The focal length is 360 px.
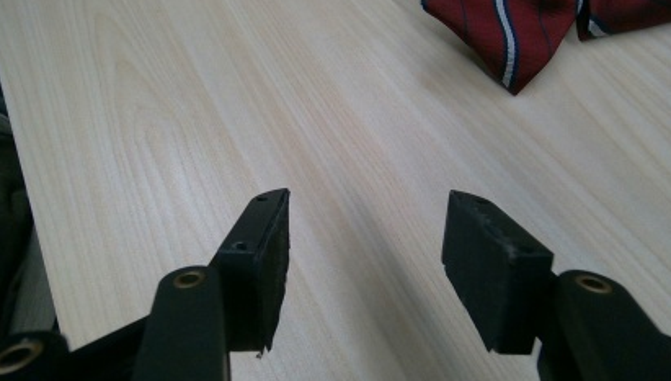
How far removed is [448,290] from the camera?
0.143 metres

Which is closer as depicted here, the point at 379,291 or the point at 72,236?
the point at 379,291

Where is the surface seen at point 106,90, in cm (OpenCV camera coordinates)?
(-12.7, -5.5, 19.5)

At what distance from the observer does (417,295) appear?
144 millimetres

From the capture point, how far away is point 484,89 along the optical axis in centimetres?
16.9

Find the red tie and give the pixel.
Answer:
[508, 25]

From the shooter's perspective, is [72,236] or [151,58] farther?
[151,58]

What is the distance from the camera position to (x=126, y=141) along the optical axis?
7.20 inches

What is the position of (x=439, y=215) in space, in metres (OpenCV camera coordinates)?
(0.045, 0.011, 0.153)

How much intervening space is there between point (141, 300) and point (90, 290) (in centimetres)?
2.6

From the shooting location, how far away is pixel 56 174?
182mm

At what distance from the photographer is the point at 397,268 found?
14.8cm

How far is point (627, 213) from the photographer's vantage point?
0.144 meters

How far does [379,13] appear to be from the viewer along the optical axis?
189 millimetres

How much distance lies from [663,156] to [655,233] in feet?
0.113

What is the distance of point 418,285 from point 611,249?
0.254ft

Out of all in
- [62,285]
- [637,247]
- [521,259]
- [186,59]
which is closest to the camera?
[521,259]

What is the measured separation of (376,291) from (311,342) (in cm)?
3.3
